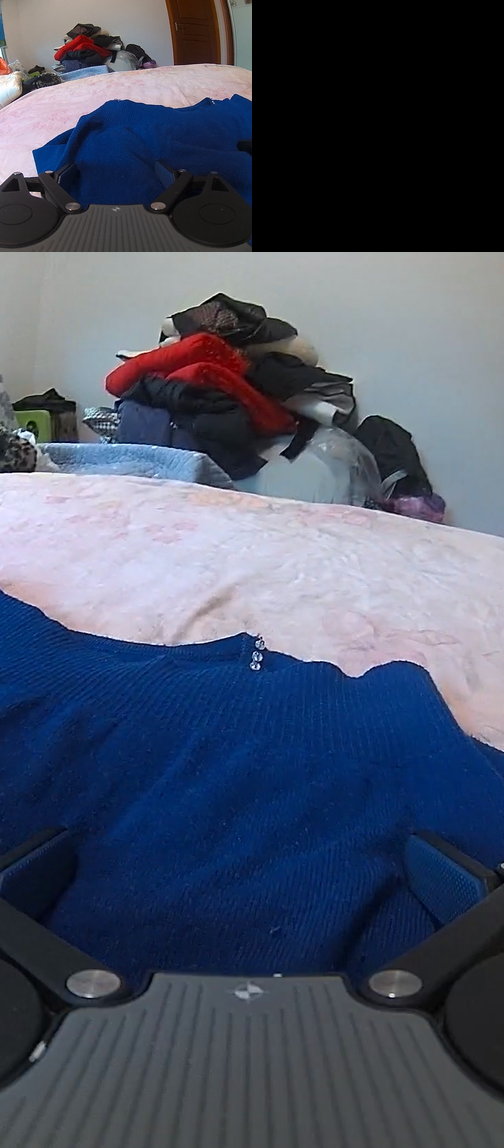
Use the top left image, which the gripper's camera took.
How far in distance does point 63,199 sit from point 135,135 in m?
0.13

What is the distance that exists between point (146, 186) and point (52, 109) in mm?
332

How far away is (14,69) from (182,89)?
2.26m

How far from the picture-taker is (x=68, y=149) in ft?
0.52

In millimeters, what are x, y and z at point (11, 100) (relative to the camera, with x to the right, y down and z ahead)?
(-547, -129, 532)

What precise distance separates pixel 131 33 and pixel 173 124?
7.423 ft

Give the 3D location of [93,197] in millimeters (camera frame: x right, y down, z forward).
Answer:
(-28, 65, 116)

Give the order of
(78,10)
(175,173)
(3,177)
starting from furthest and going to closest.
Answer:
1. (78,10)
2. (3,177)
3. (175,173)

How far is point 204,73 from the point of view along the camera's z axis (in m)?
0.48

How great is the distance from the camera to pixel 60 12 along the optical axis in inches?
67.33

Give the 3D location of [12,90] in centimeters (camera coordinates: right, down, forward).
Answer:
(-53.7, -17.7, 52.5)

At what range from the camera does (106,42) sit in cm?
163.4

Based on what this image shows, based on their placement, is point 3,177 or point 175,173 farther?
point 3,177

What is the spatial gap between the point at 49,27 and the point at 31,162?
268.8 centimetres

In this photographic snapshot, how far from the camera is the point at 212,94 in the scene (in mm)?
315

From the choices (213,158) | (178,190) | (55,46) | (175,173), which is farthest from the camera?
(55,46)

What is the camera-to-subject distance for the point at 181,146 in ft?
0.50

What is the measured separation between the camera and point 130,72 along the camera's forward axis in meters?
0.60

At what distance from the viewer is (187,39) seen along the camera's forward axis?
6.213ft

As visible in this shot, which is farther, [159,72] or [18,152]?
[159,72]

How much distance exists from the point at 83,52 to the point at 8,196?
1.71 metres

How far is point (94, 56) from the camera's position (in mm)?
1515
